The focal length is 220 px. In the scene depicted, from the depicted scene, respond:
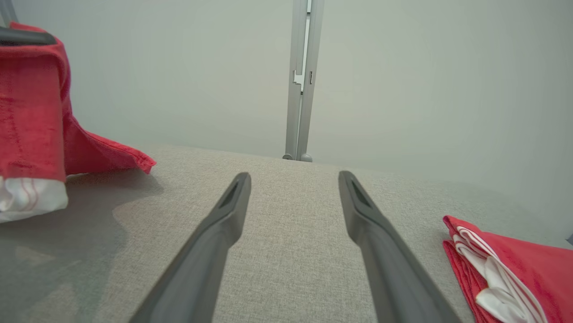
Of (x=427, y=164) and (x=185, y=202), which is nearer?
(x=185, y=202)

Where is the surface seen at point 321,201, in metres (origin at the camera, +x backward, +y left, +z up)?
(-0.303, -0.050, -0.057)

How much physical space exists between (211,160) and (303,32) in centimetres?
38.8

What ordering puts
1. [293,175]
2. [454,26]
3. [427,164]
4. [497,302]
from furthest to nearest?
[427,164] → [454,26] → [293,175] → [497,302]

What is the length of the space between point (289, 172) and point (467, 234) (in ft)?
0.791

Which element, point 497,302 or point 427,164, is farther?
point 427,164

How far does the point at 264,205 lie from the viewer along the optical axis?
290mm

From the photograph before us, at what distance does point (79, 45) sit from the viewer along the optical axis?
2.067 ft

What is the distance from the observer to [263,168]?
0.380 meters

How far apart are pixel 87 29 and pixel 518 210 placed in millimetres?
1081

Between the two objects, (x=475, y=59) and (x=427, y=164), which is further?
(x=427, y=164)

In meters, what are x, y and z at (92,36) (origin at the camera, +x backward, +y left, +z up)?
(-0.611, 0.558, 0.359)

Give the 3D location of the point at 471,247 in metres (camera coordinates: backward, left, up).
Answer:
(-0.221, -0.193, -0.091)

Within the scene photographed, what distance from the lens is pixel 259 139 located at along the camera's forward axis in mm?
708

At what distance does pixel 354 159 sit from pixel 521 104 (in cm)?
43.1

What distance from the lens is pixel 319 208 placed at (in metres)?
0.290

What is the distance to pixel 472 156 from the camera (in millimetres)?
599

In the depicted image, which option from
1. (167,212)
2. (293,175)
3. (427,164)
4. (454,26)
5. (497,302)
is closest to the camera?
(497,302)

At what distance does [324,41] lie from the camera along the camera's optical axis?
54.1 centimetres

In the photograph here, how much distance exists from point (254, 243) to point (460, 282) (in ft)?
0.683

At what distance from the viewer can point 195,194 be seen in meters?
0.301

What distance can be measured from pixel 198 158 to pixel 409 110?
53.7cm

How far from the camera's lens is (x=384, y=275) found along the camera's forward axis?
0.208 feet
